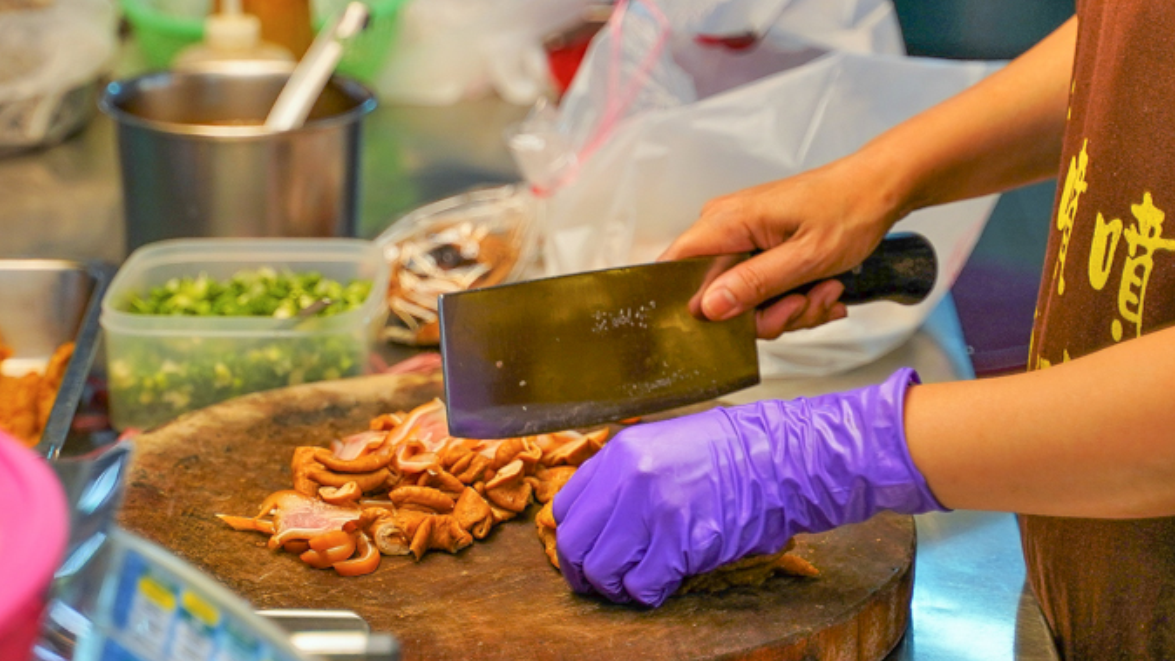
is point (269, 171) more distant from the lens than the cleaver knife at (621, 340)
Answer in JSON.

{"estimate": true}

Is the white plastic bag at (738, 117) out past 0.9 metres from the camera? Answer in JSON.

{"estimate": true}

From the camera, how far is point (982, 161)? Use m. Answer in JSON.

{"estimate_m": 1.34}

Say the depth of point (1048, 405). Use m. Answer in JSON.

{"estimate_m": 1.09}

